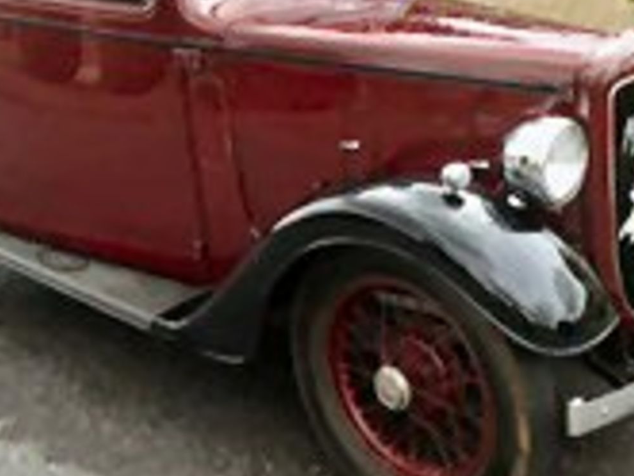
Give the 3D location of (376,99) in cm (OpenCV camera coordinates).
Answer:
(16, -38, 320)

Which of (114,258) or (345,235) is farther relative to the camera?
(114,258)

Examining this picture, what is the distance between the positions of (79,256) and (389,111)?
1.41 m

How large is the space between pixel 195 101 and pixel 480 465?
1.37m

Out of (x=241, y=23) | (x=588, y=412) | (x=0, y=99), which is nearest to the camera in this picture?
(x=588, y=412)

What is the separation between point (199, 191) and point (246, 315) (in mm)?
558

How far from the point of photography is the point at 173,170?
3.69 metres

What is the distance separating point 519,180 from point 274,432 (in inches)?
48.3

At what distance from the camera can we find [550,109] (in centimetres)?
296

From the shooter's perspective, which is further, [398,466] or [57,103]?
[57,103]

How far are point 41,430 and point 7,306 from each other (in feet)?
3.41

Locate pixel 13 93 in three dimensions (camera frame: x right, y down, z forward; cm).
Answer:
(-104, -50, 404)

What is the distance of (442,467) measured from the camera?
3146mm

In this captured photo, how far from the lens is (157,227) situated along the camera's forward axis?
381 cm

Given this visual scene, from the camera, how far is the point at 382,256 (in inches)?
116

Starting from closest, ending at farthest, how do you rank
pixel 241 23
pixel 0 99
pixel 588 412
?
pixel 588 412 < pixel 241 23 < pixel 0 99

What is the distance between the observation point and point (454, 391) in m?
3.06

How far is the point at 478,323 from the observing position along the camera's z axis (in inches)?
111

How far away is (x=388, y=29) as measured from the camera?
3.31m

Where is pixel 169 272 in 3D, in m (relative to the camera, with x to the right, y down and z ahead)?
(-0.48, 0.11, 3.84)

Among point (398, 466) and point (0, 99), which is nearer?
point (398, 466)

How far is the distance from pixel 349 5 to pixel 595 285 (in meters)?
1.29

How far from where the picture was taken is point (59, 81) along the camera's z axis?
3.87 meters
